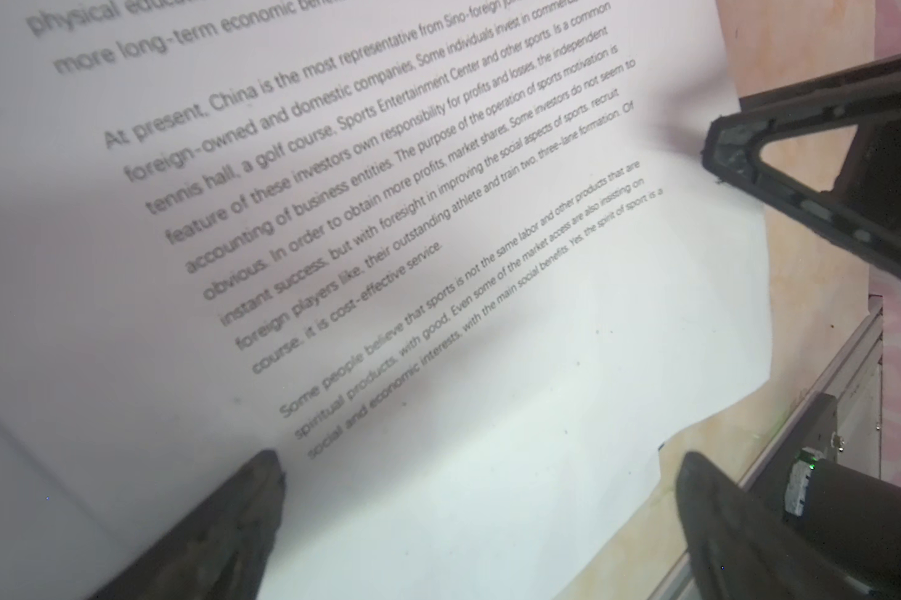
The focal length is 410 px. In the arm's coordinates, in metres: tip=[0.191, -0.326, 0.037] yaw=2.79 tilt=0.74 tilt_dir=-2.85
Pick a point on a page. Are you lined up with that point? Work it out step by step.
Page: at (302, 202)
Going straight down, the gripper lands at: (413, 429)
Offset right in the picture ~ -0.029 m
Offset up in the picture ~ 0.059 m
Picture right, in the arm's axes = (cos(yaw), sin(yaw)) = (cos(2.79), sin(2.79)) = (-0.939, 0.344)
Picture up, in the arm's axes = (-sin(yaw), cos(yaw)) = (-0.344, -0.939)
Move = offset right * picture right + offset up * picture up = -0.029 * (-0.939, 0.344) + 0.059 * (-0.344, -0.939) = (0.007, -0.065) m
New position = tip + move = (0.191, -0.326) + (0.007, -0.065) = (0.198, -0.391) m
Length of the move = sqrt(0.007**2 + (-0.065)**2) = 0.065 m
Lined up (within 0.02 m)? 0.065 >= 0.02, so no
